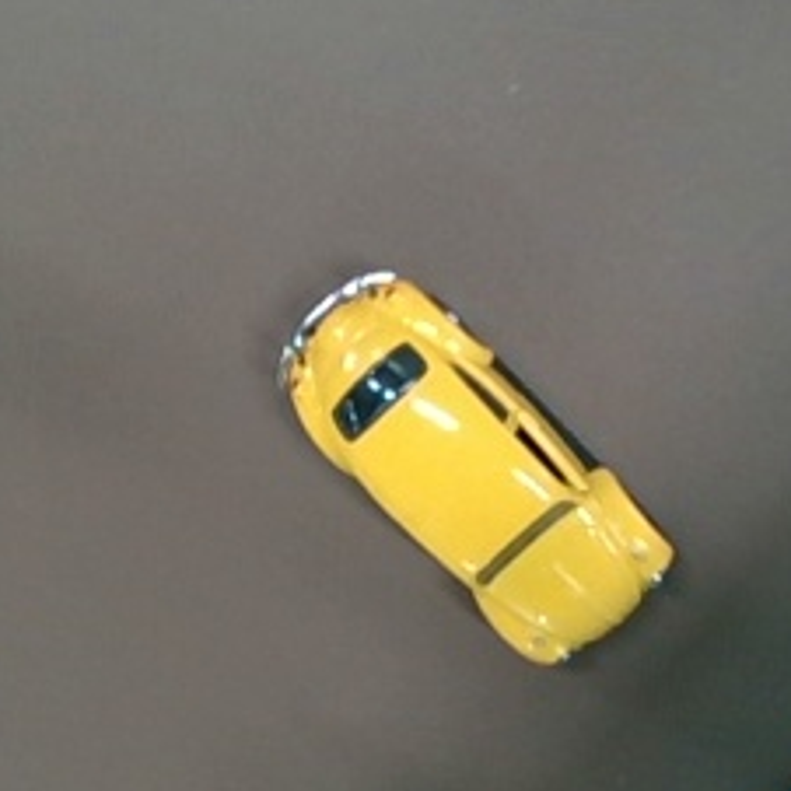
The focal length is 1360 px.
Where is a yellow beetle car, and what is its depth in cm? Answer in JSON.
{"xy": [400, 393], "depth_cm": 31.7}
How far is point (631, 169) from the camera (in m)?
0.330
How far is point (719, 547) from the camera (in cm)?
34.8
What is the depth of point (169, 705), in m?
0.369
